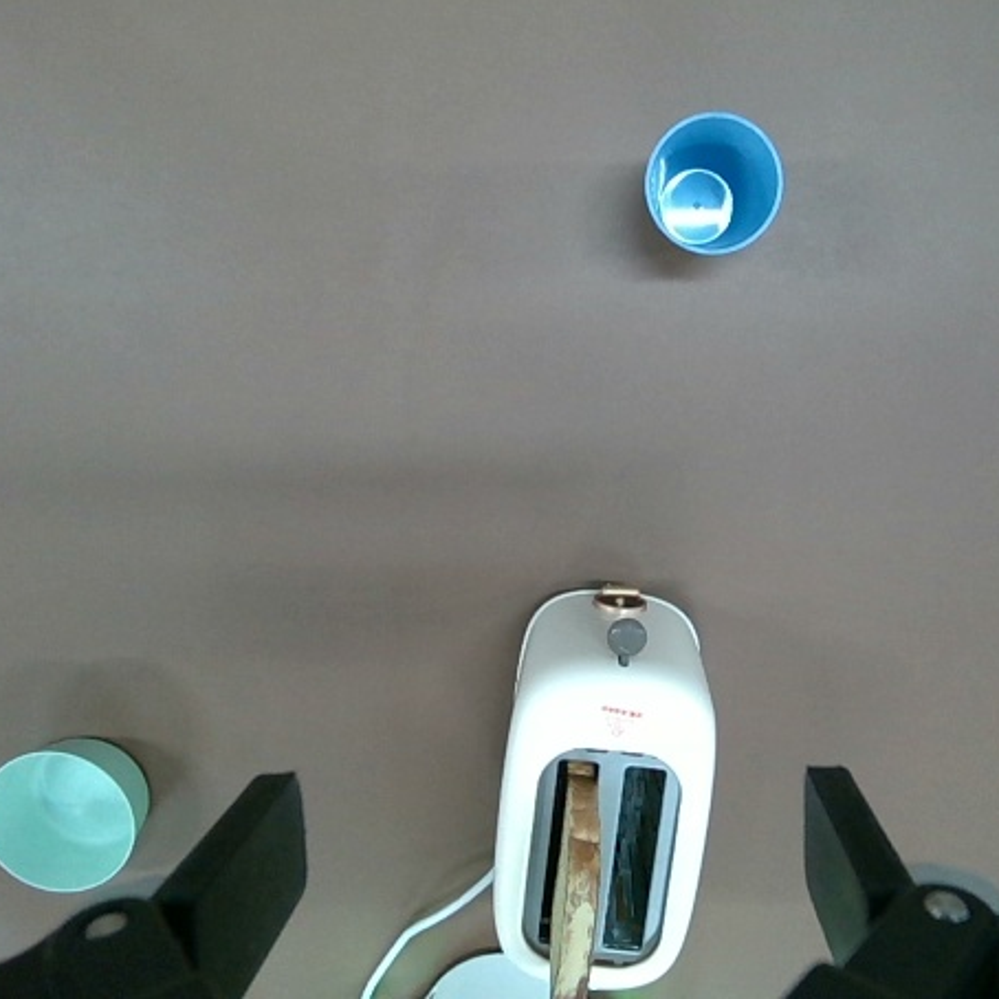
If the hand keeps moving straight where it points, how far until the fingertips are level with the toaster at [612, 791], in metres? 0.342 metres.
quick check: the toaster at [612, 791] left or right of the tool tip Right.
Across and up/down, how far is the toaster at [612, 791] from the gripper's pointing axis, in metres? Right by 0.015 metres and down by 0.176 metres.
